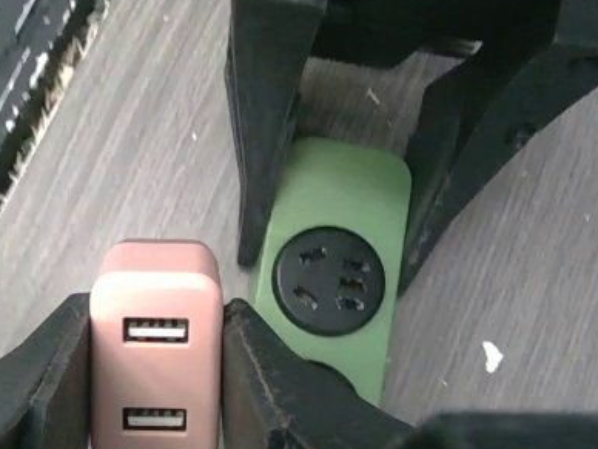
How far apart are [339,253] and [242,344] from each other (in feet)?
0.37

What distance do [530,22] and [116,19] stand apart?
0.541ft

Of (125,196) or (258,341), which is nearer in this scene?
(258,341)

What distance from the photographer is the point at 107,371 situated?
120 mm

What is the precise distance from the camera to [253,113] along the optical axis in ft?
0.64

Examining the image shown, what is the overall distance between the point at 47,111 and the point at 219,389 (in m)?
0.18

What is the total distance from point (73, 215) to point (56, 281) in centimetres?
2.7

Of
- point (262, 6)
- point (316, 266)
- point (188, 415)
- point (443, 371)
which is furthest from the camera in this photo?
point (443, 371)

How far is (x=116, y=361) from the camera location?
12.0 cm

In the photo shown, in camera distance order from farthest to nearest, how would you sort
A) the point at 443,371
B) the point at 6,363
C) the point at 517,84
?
the point at 443,371
the point at 517,84
the point at 6,363

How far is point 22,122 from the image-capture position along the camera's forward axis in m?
0.26

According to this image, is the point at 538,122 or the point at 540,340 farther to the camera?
the point at 540,340

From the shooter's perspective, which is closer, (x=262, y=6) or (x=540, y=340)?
(x=262, y=6)

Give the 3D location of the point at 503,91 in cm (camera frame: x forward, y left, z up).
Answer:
(18.4, -5.1, 3.4)

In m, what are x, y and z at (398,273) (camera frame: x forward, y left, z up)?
(0.229, -0.031, -0.016)

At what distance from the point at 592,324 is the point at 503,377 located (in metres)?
0.04

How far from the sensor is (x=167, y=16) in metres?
0.27

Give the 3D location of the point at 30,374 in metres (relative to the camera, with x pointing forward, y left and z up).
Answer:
(0.091, 0.039, -0.022)

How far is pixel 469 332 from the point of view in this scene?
0.837ft

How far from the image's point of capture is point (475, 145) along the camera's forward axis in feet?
0.66

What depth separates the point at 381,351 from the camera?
22.2 cm

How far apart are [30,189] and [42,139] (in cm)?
2.1

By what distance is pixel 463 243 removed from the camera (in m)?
0.26
